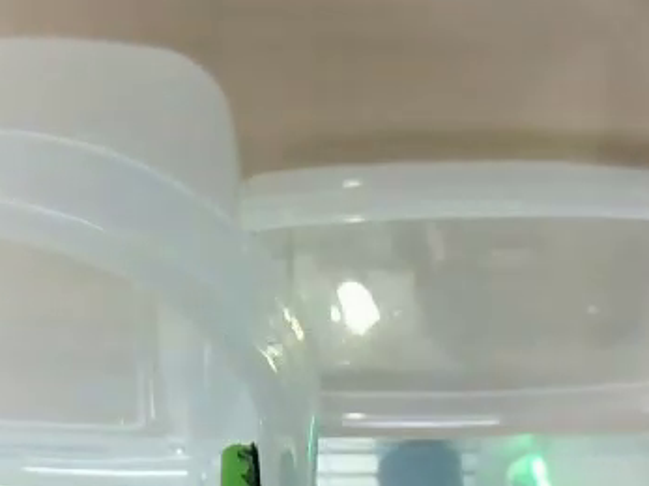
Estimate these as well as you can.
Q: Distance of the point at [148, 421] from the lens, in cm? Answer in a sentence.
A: Along the camera's viewing axis, the point at [148, 421] is 37.4 centimeters out.
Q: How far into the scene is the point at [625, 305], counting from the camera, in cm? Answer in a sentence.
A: From where the picture was taken, the point at [625, 305] is about 36.9 centimeters away.
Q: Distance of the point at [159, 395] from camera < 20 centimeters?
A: No.
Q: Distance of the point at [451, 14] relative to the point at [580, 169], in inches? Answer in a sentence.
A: distance from the point at [580, 169] to the point at [451, 14] is roughly 4.1 inches
